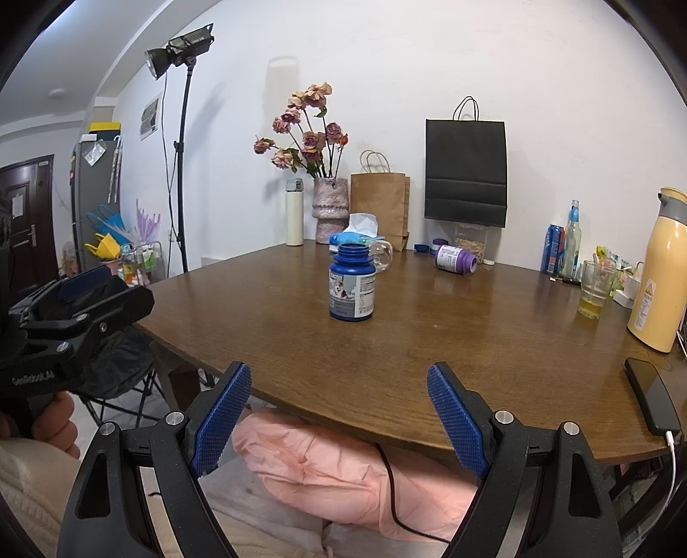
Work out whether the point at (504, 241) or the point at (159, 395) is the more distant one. The point at (159, 395) is more distant.
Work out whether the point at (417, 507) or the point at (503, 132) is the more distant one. The point at (503, 132) is more distant.
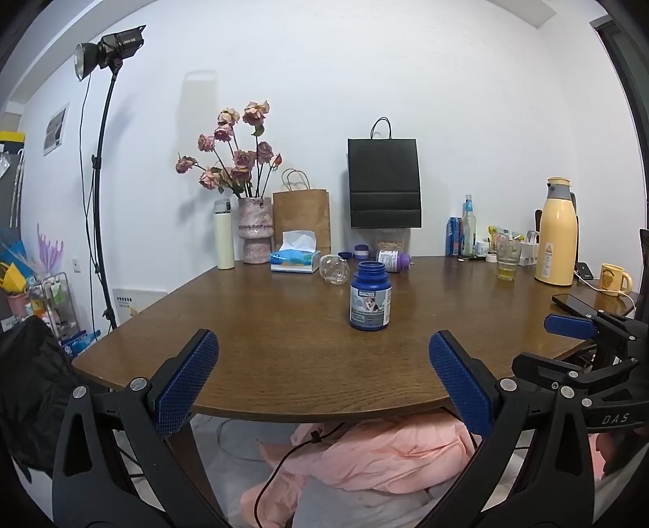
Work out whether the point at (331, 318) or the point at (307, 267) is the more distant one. The point at (307, 267) is more distant.
